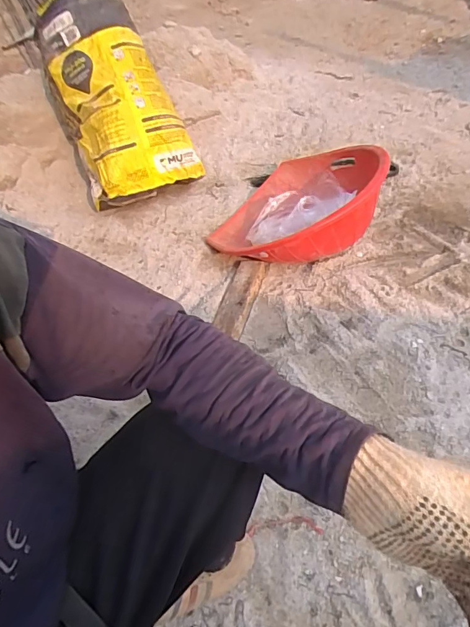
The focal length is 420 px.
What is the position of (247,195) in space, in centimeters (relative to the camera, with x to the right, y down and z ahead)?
(3.8, -37.0, 131.4)

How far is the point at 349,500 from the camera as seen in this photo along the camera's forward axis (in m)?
0.29

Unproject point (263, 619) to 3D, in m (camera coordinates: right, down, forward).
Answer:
(0.041, 0.429, 0.603)

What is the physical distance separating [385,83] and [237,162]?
80.0 centimetres

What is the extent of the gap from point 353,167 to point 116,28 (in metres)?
0.84

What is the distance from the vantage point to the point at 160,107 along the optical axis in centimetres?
125.8

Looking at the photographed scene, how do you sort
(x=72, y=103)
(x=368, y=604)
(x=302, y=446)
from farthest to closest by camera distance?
(x=72, y=103)
(x=368, y=604)
(x=302, y=446)

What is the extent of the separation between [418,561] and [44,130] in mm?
1692

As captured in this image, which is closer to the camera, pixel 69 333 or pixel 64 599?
pixel 69 333

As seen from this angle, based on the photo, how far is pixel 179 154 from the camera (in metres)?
1.29

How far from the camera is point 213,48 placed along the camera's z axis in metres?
1.72

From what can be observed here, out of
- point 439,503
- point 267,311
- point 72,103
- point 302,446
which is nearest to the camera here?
point 439,503

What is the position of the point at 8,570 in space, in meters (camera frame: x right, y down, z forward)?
(-0.152, 0.173, 0.291)

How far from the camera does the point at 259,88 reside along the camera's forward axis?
1783mm

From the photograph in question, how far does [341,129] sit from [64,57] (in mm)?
927

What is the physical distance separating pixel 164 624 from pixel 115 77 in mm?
1329

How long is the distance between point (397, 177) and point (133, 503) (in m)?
1.11

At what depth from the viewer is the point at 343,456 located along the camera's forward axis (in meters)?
0.29

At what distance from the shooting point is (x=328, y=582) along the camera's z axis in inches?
24.20

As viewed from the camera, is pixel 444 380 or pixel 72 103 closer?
pixel 444 380

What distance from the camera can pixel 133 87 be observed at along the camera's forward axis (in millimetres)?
1246

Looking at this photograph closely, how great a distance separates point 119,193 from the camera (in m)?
1.25

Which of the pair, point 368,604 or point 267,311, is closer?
point 368,604
